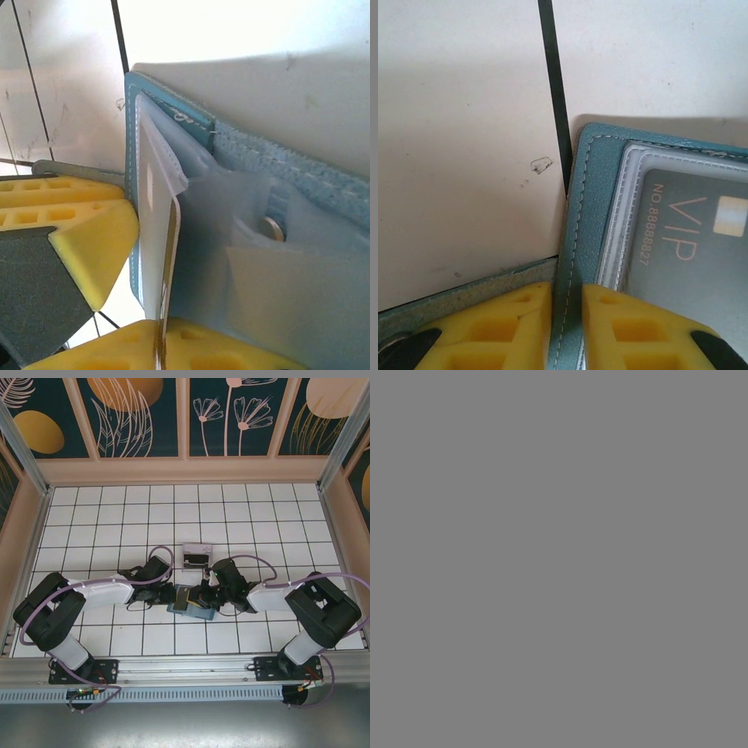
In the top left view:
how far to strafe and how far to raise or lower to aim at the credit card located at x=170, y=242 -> right by 0.3 cm, then up by 2.5 cm
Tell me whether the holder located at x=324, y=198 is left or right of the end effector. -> right
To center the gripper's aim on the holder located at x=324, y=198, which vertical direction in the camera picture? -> up
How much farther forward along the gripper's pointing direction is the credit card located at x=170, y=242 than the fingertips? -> about 0.9 cm
